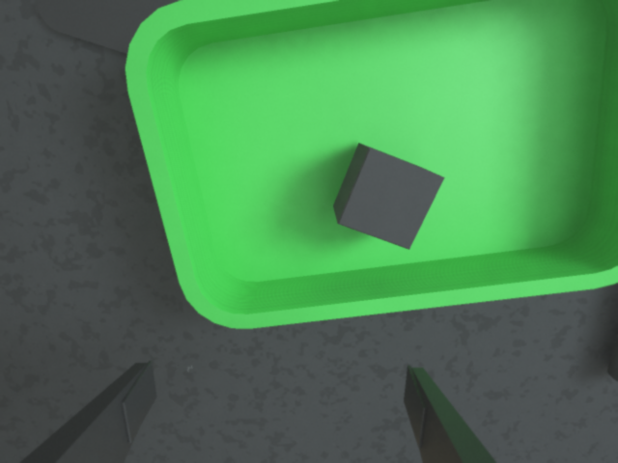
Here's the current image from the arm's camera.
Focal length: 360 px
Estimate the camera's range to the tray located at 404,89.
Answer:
That's 17.5 centimeters.
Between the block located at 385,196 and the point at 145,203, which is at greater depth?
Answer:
That would be the point at 145,203.
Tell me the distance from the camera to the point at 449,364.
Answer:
Depth: 23.0 centimeters.
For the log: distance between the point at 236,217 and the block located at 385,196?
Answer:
Close to 8.3 centimeters.
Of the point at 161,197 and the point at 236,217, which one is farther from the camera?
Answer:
The farther one is the point at 236,217.
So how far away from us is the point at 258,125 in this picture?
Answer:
Maybe 18.1 centimeters.
